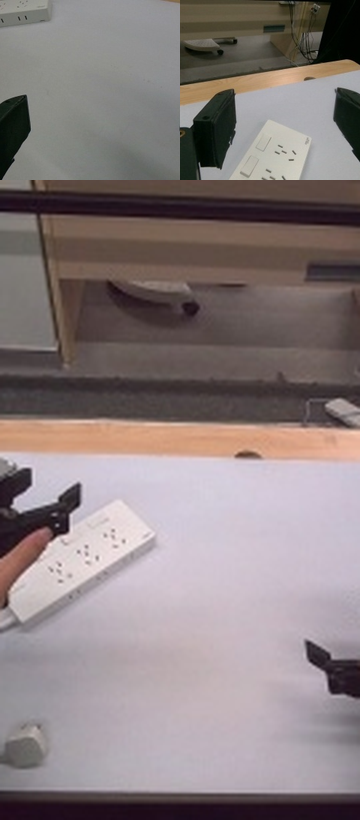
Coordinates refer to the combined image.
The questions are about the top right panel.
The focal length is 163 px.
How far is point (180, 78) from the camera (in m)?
1.414
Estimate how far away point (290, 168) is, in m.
0.233
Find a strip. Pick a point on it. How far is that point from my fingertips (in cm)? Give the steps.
Where the fingertips would meet: at (282, 100), depth ≈ 11.4 cm
Strip: at (274, 154), depth ≈ 24.7 cm
Forward = object depth − fingertip depth = 24.7 − 11.4 = 13.3 cm
Right of the fingertips ≈ 0.0 cm
Down from the fingertips ≈ 9.0 cm
Distance = √(forward² + right² + down²) = √(13.3² + 0.0² + 9.0²) = 16.1 cm
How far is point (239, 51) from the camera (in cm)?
189.2
